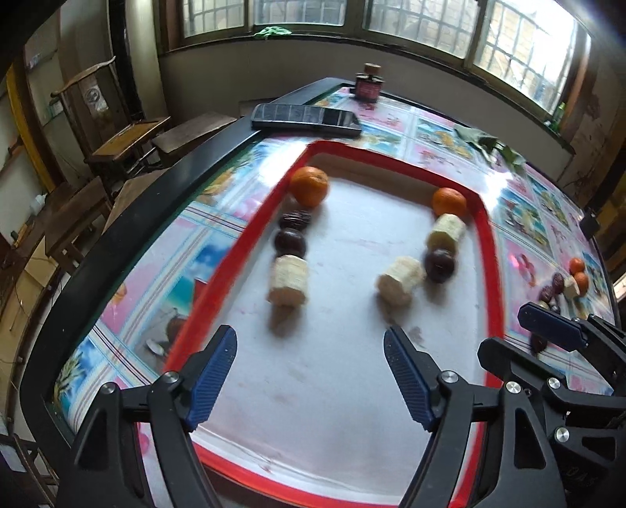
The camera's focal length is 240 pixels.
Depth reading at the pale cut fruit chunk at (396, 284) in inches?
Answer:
6.0 inches
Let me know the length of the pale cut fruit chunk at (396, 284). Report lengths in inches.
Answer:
1.4 inches
